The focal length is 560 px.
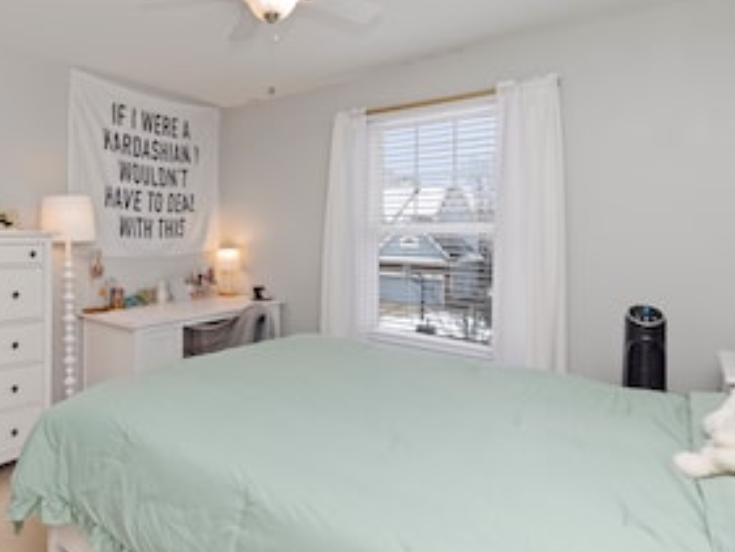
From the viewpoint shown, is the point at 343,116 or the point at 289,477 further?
the point at 343,116

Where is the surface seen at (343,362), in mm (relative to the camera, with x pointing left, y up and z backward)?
(156, -370, -2518)

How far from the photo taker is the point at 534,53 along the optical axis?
346 centimetres

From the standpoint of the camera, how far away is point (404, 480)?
1.46 metres

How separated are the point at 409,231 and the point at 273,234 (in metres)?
1.05

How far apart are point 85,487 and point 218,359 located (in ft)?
2.87

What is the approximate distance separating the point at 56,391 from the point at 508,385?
8.48 ft

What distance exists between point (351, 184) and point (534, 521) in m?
2.90

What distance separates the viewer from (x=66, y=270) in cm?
310

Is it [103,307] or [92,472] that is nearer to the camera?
[92,472]

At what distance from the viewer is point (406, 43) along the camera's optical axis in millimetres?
3384

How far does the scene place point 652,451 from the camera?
183cm

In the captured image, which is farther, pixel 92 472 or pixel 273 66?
pixel 273 66

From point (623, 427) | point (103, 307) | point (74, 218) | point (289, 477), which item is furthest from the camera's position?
point (103, 307)

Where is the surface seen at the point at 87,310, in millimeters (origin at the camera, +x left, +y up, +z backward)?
(1896, -240, -3368)

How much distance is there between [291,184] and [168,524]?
315 cm

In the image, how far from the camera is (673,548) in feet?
4.27

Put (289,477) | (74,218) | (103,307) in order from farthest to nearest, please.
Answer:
(103,307), (74,218), (289,477)

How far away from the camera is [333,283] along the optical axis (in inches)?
158

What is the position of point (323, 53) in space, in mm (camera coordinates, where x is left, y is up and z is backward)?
(324, 1355, -3388)

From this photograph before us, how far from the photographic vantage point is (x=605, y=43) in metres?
3.34

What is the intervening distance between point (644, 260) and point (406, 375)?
159 cm

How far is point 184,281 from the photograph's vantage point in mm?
4248
